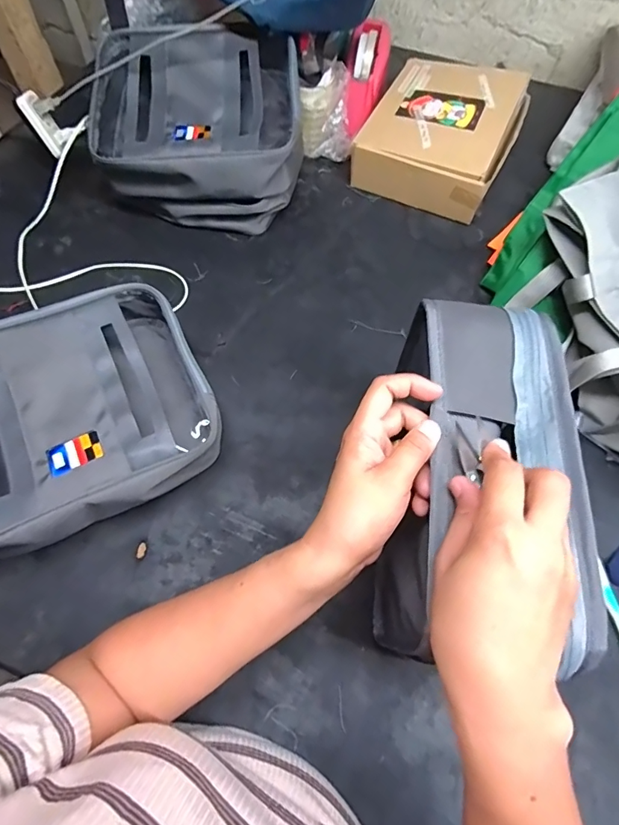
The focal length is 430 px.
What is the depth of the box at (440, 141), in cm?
69.9
